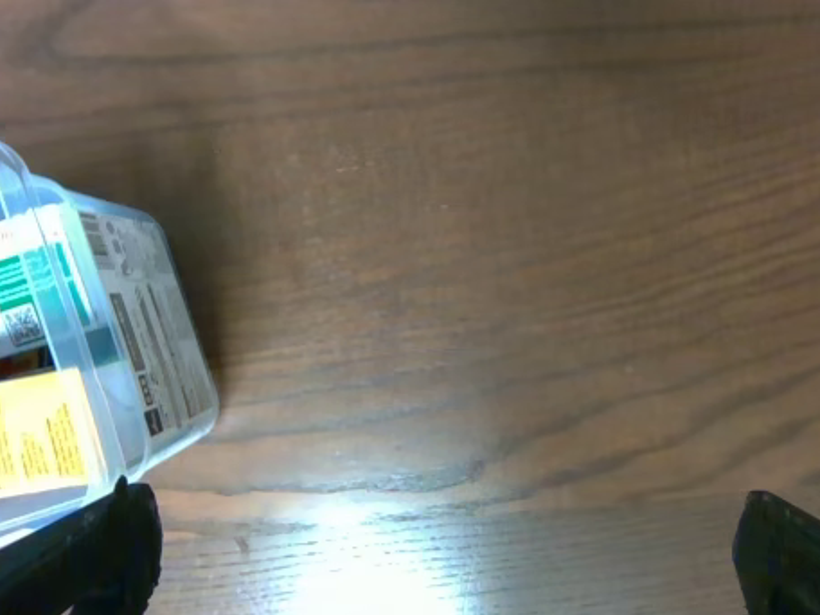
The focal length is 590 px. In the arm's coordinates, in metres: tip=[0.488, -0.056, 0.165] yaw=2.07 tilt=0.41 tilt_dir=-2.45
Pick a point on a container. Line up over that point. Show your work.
Container: at (45, 389)
Spot straight below the gripper: (479, 389)
Offset right in the image ≈ -0.140 m
Offset up in the image ≈ 0.009 m
Image right, in the arm's axes = (cos(yaw), sin(yaw)) = (cos(2.07), sin(2.07)) = (-0.479, 0.878)
Image up, in the arm's axes = (-sin(yaw), cos(yaw)) = (-0.878, -0.479)
Move = offset right × image right + offset up × image up = -0.140 × (-0.479, 0.878) + 0.009 × (-0.878, -0.479) = (0.059, -0.127) m
Goal = tip + move = (0.488, -0.056) + (0.059, -0.127) = (0.547, -0.183) m
Distance to move = √(0.059² + (-0.127)²) = 0.140 m
Already lined up (within 0.02 m)? 0.140 ≥ 0.02, so no
